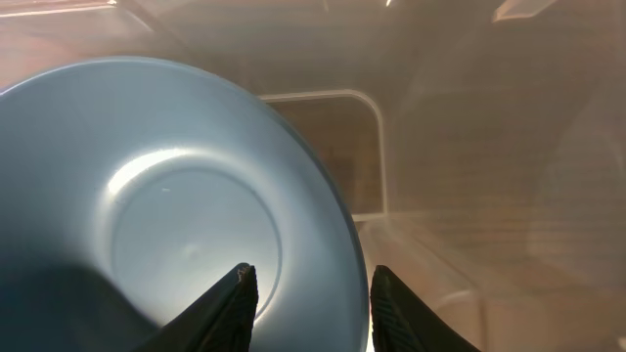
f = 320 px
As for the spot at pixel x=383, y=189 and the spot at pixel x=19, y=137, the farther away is the spot at pixel x=383, y=189.
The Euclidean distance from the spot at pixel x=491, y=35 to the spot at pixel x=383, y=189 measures 10 centimetres.
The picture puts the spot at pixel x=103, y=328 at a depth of 16 centimetres.
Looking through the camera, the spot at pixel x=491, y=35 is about 17 centimetres away.
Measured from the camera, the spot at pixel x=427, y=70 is 17 centimetres away.
